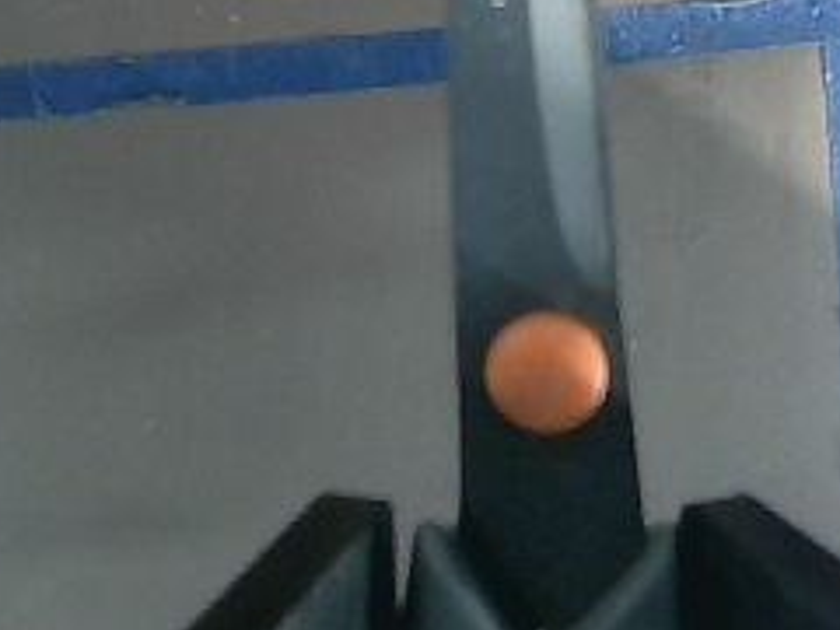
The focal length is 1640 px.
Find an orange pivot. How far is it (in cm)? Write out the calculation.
Pixel: (544, 362)
Edges: (504, 416), (590, 329)
Apparent size = √((590 - 504)² + (416 - 329)²) = 122 px
Real size ≈ 1.1 cm
Depth = focal length × real size / apparent size = 1640 × 1.1 / 122 = 14.8 cm
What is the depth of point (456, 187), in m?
0.147
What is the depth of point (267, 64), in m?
0.294
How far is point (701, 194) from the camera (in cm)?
29.8
